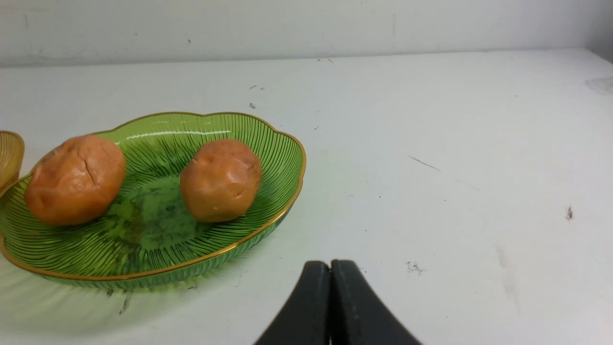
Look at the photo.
How far away from the viewer does the spot at [123, 294] sit? Answer: about 316mm
Need depth of the green plate at [268, 144] from the camera. Answer: about 440mm
At what distance from the camera does the spot at [62, 62] appear? Answer: about 756mm
How much more depth does the spot at [324, 140] have than the spot at [508, 198]? Answer: about 104mm
How far into the scene is the spot at [478, 110], counting from the camera? Answer: about 553mm
Depth to the spot at [151, 298], please. Answer: about 312mm
Need depth of the spot at [70, 279] from the camera. Answer: about 278mm
I want to know how far the spot at [151, 298] is from the green plate at [268, 144]. Answer: about 189mm
